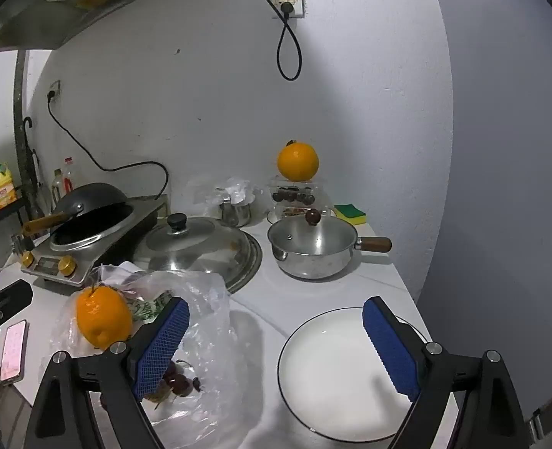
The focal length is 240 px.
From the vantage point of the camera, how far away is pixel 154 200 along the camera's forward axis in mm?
629

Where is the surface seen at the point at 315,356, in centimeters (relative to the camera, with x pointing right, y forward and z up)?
(4.8, 25.3, -15.9)

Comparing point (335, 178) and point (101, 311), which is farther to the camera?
point (335, 178)

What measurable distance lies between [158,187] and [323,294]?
0.619m

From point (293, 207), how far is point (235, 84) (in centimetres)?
37.7

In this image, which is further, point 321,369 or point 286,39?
point 286,39

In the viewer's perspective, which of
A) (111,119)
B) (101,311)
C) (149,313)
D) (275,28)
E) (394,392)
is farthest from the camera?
(111,119)

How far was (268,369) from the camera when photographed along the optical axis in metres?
0.250

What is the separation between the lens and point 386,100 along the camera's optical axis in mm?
545

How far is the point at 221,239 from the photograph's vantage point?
44.9cm

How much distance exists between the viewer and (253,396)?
0.216 meters

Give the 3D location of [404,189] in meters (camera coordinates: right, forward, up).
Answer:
(0.392, 0.644, 0.108)

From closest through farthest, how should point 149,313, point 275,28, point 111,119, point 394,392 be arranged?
point 394,392 → point 149,313 → point 275,28 → point 111,119

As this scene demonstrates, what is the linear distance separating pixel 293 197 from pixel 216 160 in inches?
10.57

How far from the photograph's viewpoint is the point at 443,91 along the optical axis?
0.500 m

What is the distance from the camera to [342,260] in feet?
1.264

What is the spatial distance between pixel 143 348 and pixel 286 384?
197 millimetres

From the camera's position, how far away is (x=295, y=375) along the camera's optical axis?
22.8cm

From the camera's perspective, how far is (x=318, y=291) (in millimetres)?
380

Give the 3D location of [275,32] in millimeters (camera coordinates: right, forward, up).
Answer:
(0, 492, 527)

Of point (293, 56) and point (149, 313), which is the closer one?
point (149, 313)

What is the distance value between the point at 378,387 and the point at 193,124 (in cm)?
72.7

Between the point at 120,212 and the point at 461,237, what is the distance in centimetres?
82.3
